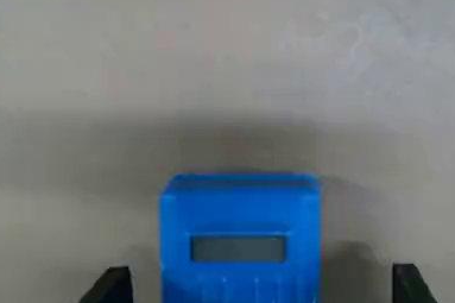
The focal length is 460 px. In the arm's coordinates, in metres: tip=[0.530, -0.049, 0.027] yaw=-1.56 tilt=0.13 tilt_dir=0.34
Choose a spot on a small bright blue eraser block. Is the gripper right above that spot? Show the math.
Small bright blue eraser block: at (241, 264)
Where the gripper would land: (266, 270)
Gap right in the picture: about -0.007 m
Gap up in the picture: about 0.005 m
Picture right, in the arm's axes = (cos(yaw), sin(yaw)) = (cos(-1.56), sin(-1.56)) = (0.011, -1.000)
Picture up, in the arm's axes = (-sin(yaw), cos(yaw)) = (1.000, 0.011)
Move = gap right * picture right + gap up * picture up = -0.007 * (0.011, -1.000) + 0.005 * (1.000, 0.011) = (0.005, 0.007) m
New position = tip + move = (0.530, -0.049) + (0.005, 0.007) = (0.535, -0.042) m
Length of the move = sqrt(0.005^2 + 0.007^2) = 0.009 m
Lined up (within 0.02 m)? 0.009 < 0.02, so yes
